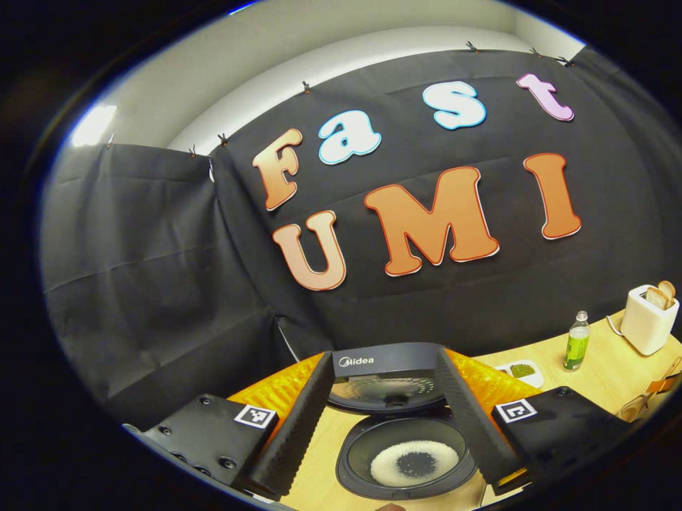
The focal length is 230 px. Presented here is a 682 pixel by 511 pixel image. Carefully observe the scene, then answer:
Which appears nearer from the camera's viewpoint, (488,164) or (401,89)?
(488,164)

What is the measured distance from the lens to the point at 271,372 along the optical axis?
0.884 meters

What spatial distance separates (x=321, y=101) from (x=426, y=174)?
611 millimetres

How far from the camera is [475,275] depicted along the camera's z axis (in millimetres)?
589

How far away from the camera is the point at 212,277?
2.844 feet

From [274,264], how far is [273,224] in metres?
0.216

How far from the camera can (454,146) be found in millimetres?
545

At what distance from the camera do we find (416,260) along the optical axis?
0.661 m

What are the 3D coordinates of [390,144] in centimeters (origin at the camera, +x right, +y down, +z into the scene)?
(14.6, -41.1, 63.9)

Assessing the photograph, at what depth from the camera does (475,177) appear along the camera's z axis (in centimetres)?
53.0

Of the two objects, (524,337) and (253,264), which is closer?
(524,337)

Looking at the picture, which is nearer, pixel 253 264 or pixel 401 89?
pixel 401 89

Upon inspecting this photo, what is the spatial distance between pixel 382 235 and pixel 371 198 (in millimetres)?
138

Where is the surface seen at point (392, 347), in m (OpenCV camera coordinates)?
(0.050, 0.109, 0.212)

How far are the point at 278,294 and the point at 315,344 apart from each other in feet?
1.135

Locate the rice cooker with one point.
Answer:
(405, 462)

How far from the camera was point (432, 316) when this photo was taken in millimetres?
683

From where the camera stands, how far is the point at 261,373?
834 millimetres
